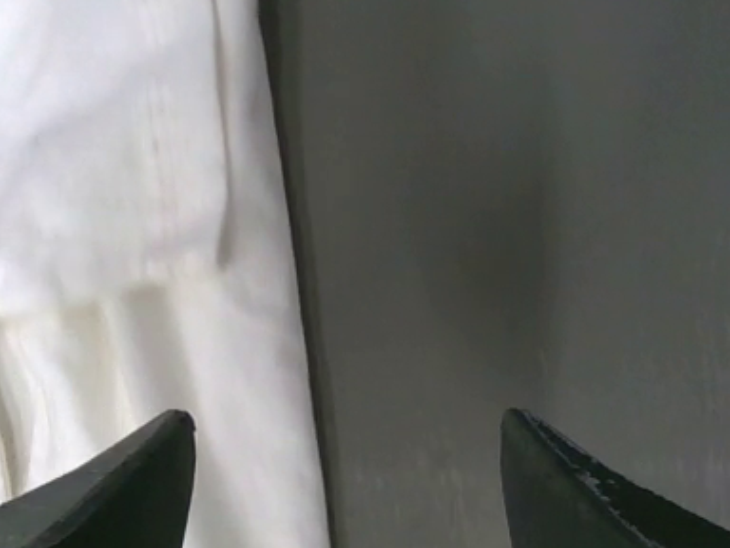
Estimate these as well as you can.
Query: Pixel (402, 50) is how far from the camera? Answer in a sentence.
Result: Pixel (402, 50) appears at a camera distance of 19.4 cm.
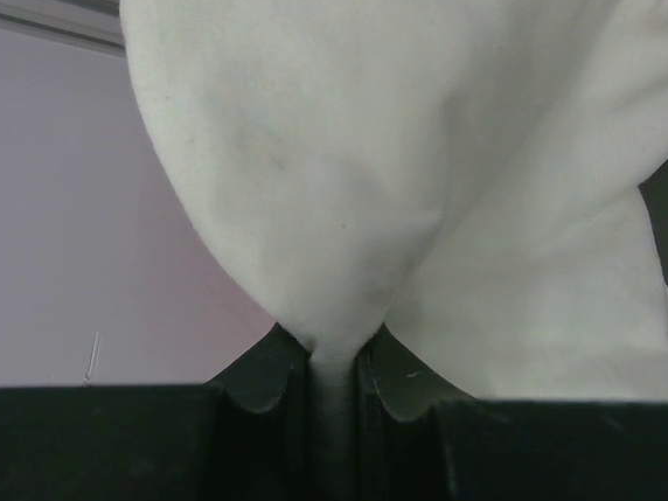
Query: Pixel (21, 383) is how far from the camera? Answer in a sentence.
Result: Pixel (21, 383) appears at a camera distance of 23.8 cm.
